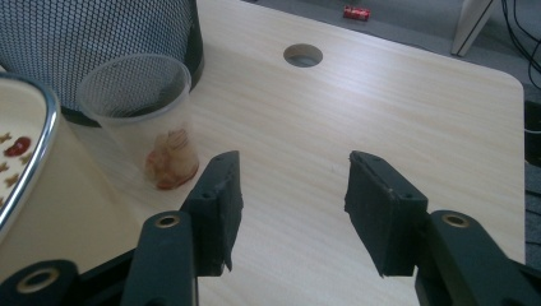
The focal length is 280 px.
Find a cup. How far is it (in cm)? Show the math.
Position in the image: (134, 91)
Edges: (108, 62), (197, 155)
Apparent span = sqrt((197 - 108)**2 + (155 - 62)**2) = 129 px
Actual span ~ 9.5 cm
Depth = focal length * actual span / apparent span = 280 * 9.5 / 129 = 20.6 cm
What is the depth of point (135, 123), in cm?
17.8
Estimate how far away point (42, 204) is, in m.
0.110
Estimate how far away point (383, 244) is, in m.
0.075
